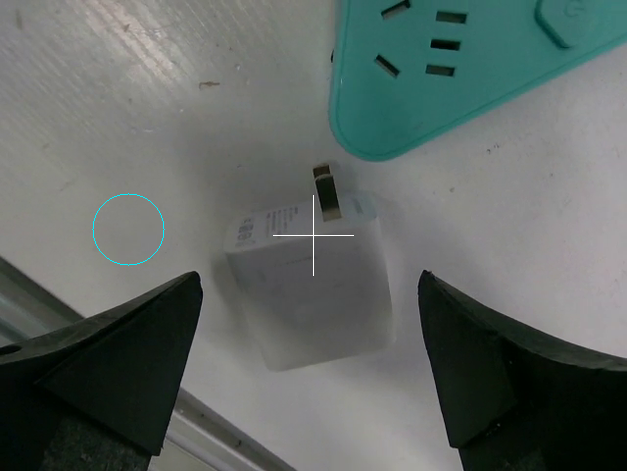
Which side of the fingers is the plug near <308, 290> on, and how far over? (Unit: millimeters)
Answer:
1 mm right.
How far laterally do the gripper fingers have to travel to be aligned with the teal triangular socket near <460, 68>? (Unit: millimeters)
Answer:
42 mm right.
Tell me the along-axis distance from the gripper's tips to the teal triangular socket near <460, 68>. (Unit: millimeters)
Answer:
17 mm.
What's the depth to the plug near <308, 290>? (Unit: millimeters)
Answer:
134 mm.
